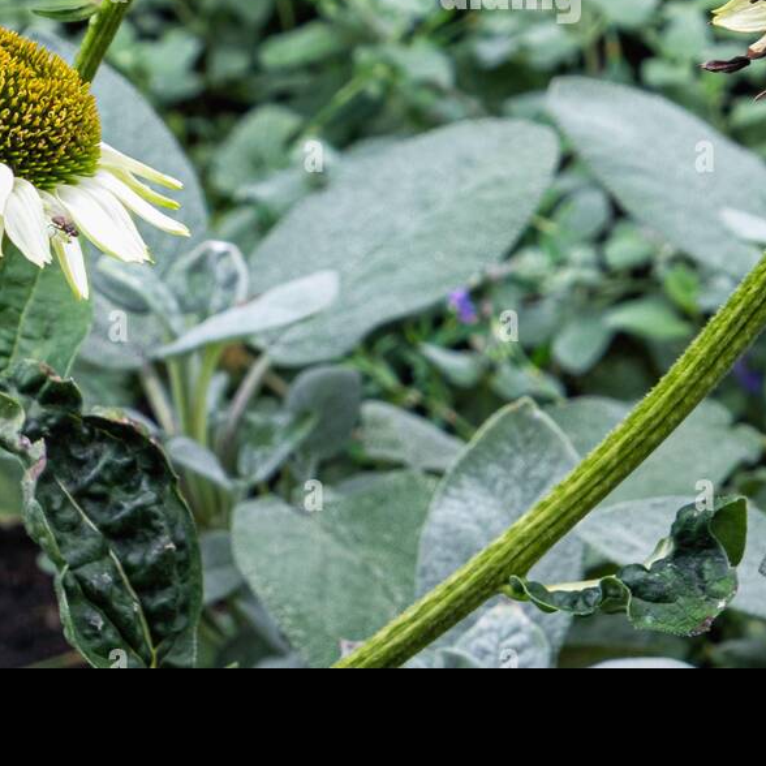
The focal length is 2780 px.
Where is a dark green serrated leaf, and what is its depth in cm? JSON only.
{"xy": [106, 526], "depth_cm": 39.2}
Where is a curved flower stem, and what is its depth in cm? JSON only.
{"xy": [85, 64], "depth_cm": 38.3}
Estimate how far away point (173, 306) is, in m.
0.490
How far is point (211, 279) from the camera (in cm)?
49.7
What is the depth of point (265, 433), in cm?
51.4
